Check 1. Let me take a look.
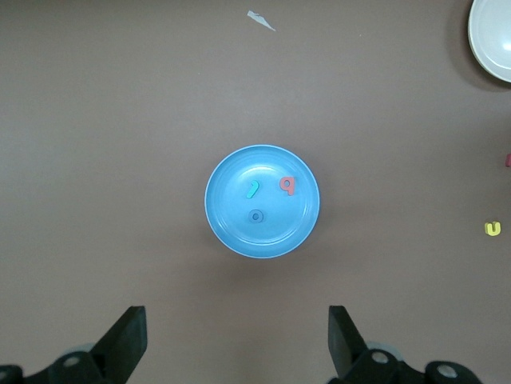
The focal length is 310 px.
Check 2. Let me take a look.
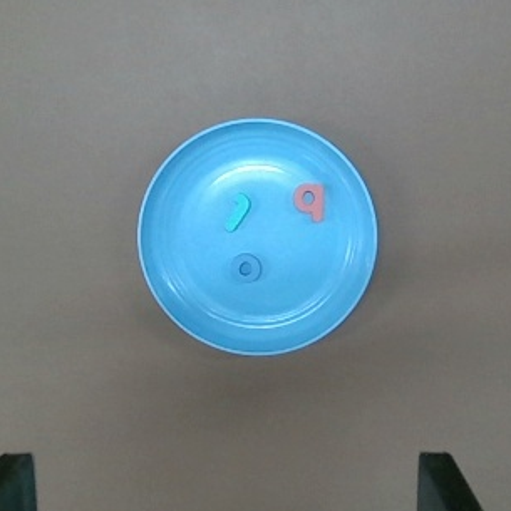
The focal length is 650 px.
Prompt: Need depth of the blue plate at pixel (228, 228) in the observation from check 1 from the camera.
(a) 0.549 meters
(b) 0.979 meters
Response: (a) 0.549 meters

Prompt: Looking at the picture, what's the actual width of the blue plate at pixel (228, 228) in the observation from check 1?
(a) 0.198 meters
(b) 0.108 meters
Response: (a) 0.198 meters

